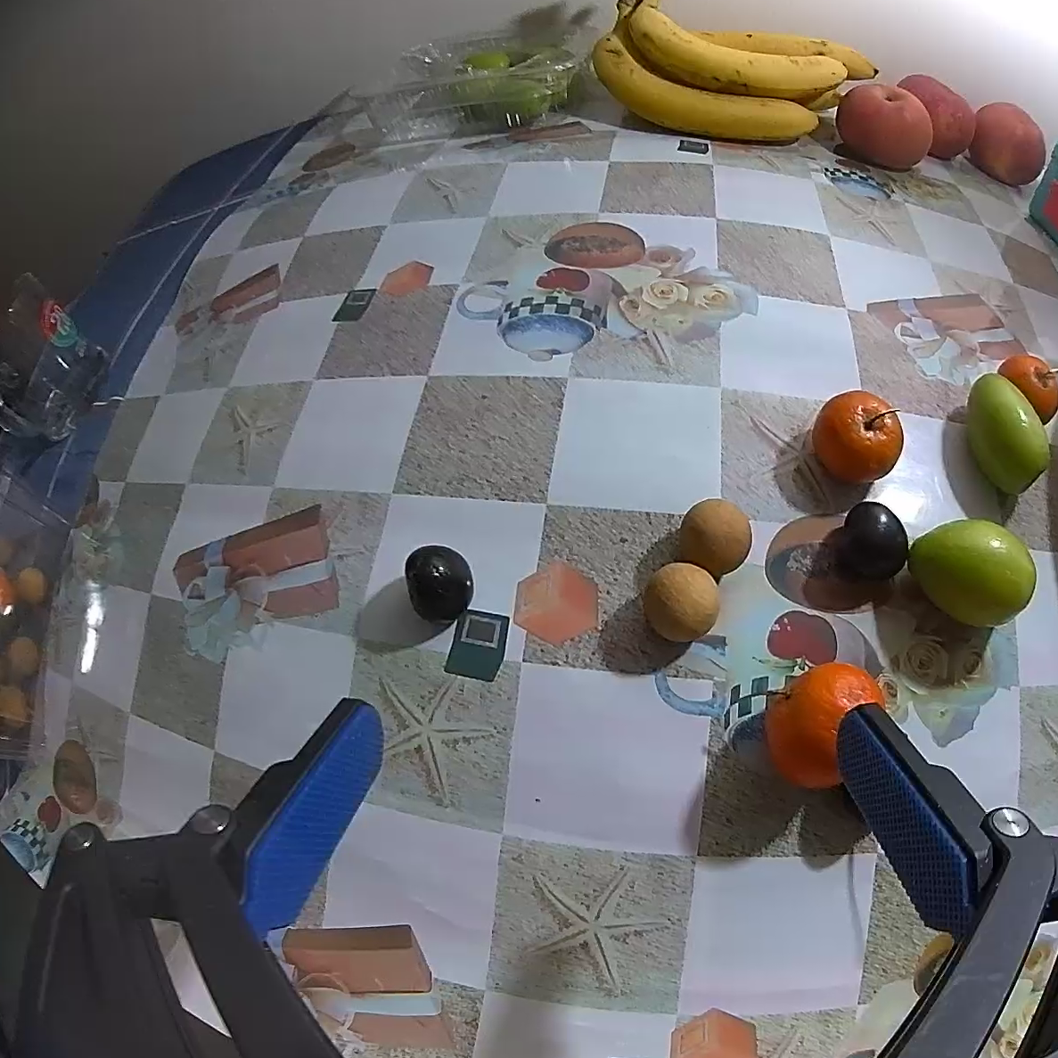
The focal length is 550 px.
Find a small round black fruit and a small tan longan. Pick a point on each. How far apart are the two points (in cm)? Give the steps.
Small round black fruit: at (439, 577), depth ≈ 17.7 cm
Small tan longan: at (682, 593), depth ≈ 17.0 cm
Gap across the image ≈ 7.9 cm
Depth gap = 17.7 - 17.0 = 0.7 cm
Straight-line distance = √(gap across the image² + depth gap²) = √(7.9² + 0.7²) = 7.9 cm
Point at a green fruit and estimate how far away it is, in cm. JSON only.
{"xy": [974, 569], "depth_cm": 15.9}
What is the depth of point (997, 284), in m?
0.245
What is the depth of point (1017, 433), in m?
0.176
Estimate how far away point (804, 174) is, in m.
0.281
